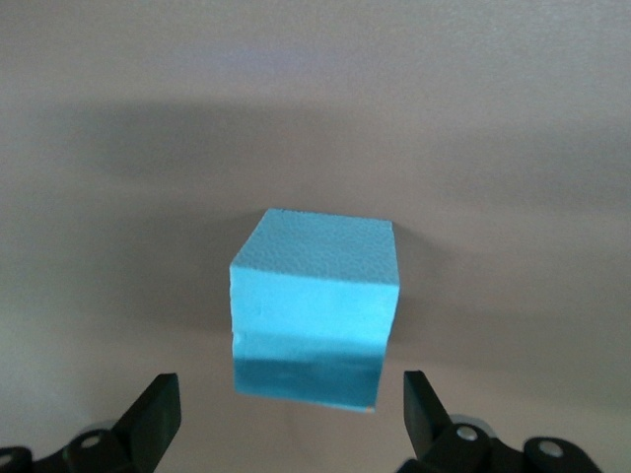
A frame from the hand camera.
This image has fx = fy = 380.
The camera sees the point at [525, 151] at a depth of 16 cm.
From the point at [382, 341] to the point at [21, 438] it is 32 cm.
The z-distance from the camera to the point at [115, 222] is 20 cm.
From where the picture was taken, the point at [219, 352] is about 23 cm away.
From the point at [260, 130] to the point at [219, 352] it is 13 cm.
